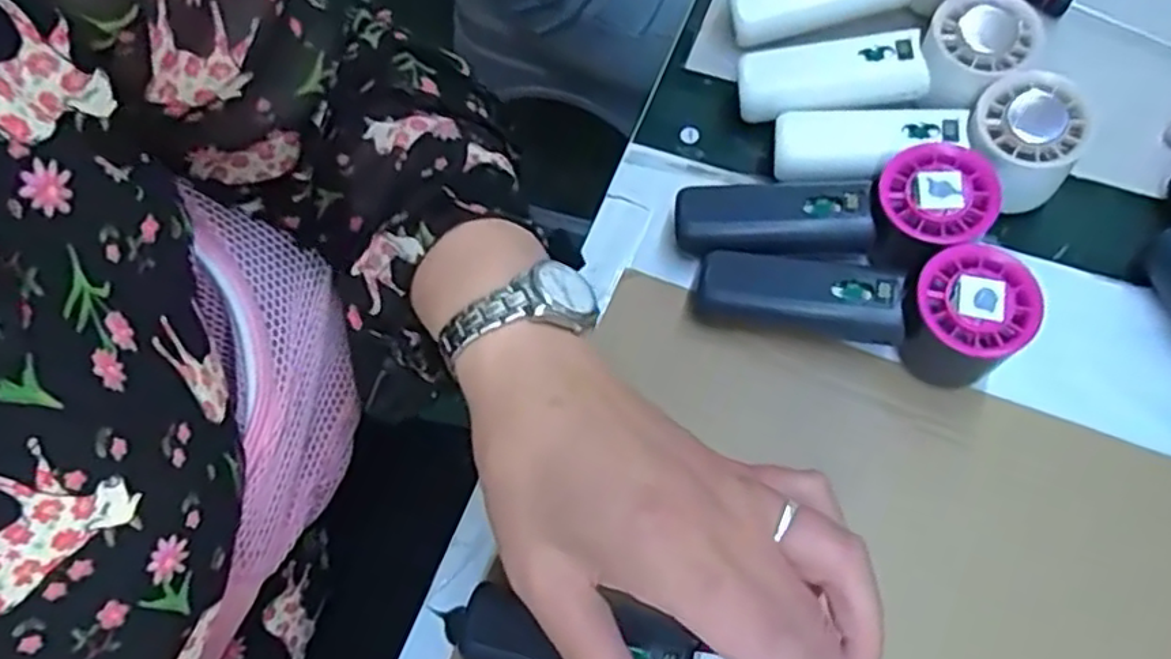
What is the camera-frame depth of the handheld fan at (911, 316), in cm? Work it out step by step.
Opposite edges: (693, 314), (1045, 302)
Real span parallel to the image plane: about 17.5 cm
Span in pixels = sqrt((1045 - 693)^2 + (314 - 302)^2) = 352 px
Focal length: about 780 px
Depth = focal length * real span / span in pixels = 780 * 17.5 / 352 = 38.8 cm
